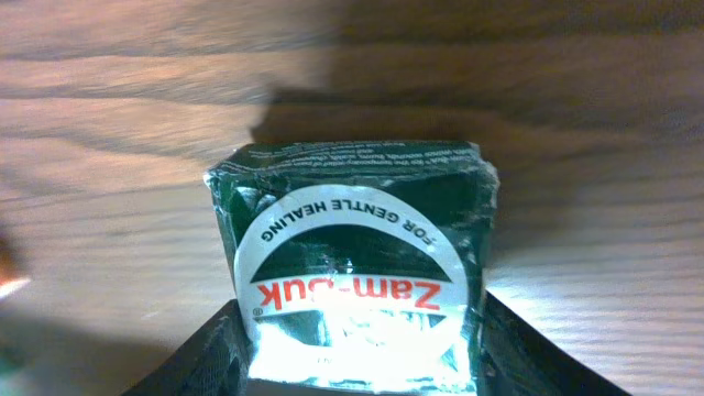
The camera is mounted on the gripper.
> What's the distance to the dark green Zam-Buk packet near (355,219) from the camera position? [m] Roughly is fine. Reply in plain English.
0.07 metres.
> the move, not forward, that aims the claw at the dark green Zam-Buk packet? [m] Roughly is fine. Reply in plain English.
Translate 0.00 metres to the right and 0.04 metres up.
